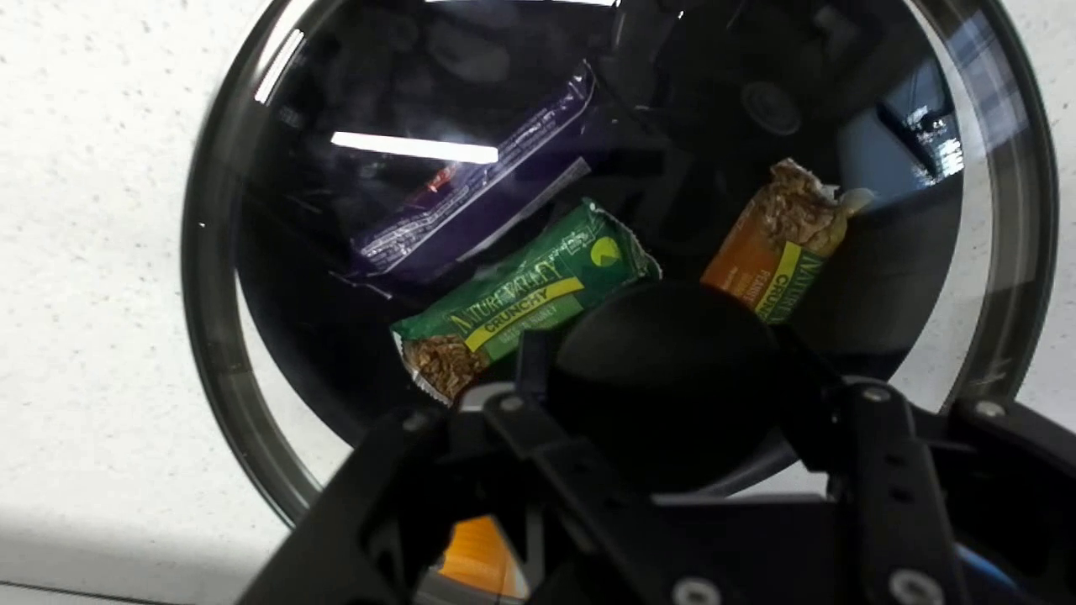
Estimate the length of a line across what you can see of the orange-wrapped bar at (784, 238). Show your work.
Actual span ≈ 4.2 cm
Edge pixels: (743, 210), (822, 264)
Span in pixels = √((822 − 743)² + (264 − 210)²) = 96 px
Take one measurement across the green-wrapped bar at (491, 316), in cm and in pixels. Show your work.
Actual span ≈ 12.9 cm
Edge pixels: (406, 368), (631, 233)
Span in pixels = √((631 − 406)² + (368 − 233)²) = 262 px
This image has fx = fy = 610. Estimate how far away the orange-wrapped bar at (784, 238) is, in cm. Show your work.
Distance from the camera = focal length × actual span / span in pixels = 610 × 4.2 / 96 = 26.7 cm
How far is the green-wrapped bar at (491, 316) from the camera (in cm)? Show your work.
Distance from the camera = focal length × actual span / span in pixels = 610 × 12.9 / 262 = 30.0 cm
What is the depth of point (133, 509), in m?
0.40
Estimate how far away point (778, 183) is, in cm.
26.9
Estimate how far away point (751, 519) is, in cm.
9.1
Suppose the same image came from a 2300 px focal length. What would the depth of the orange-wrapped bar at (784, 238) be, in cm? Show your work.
Distance from the camera = focal length × actual span / span in pixels = 2300 × 4.2 / 96 = 100.6 cm
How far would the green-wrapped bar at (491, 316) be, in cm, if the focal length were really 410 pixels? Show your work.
Distance from the camera = focal length × actual span / span in pixels = 410 × 12.9 / 262 = 20.2 cm
